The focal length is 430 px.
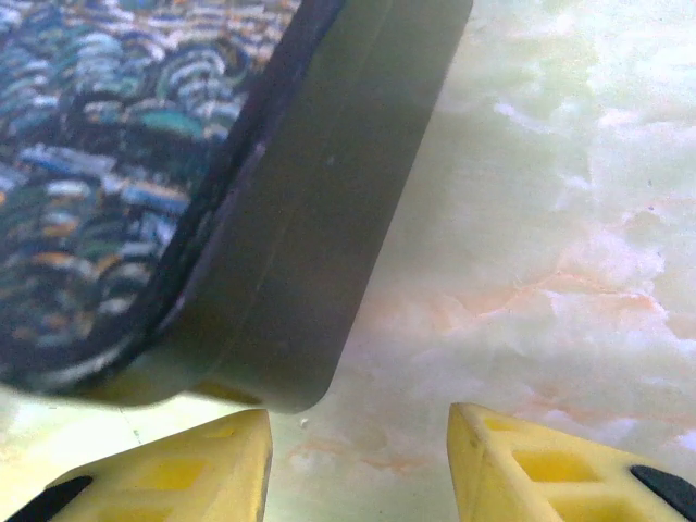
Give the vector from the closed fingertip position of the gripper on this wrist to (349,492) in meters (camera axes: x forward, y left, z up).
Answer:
(0.016, 0.002, -0.023)

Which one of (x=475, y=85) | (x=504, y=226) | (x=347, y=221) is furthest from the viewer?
(x=475, y=85)

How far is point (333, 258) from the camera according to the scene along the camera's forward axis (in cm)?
9.8

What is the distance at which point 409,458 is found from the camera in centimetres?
10.9

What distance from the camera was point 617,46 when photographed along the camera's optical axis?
0.148 m

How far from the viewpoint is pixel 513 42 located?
0.156 m

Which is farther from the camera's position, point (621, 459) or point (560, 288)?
point (560, 288)

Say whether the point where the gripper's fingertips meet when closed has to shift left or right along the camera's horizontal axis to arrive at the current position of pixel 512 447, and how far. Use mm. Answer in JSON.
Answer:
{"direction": "right", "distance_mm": 25}

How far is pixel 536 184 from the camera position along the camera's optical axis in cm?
13.3

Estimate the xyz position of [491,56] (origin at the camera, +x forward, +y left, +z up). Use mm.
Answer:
(155, -52, 76)

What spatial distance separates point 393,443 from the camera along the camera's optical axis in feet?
0.365

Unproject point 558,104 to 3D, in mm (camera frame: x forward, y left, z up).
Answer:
(142, -70, 53)

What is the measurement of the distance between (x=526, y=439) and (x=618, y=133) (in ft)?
0.362

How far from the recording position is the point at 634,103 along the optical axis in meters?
0.138

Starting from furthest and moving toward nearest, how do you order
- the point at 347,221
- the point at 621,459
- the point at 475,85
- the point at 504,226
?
the point at 475,85
the point at 504,226
the point at 347,221
the point at 621,459

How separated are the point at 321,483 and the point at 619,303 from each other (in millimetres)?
94

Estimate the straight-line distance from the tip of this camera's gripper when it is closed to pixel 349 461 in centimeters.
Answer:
2.5

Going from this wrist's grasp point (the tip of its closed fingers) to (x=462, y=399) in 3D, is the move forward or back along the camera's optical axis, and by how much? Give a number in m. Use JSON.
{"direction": "forward", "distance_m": 0.020}

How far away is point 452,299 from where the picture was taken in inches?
4.86

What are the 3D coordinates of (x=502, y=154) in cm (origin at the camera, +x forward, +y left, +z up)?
(13.9, -5.0, 3.5)

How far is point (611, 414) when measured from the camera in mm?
106

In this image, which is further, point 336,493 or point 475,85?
point 475,85

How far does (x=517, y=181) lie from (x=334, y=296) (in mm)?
73

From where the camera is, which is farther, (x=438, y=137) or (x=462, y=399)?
(x=438, y=137)

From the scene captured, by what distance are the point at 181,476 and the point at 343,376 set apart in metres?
0.055

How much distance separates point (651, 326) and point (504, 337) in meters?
0.038

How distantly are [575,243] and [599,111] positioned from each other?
50 mm
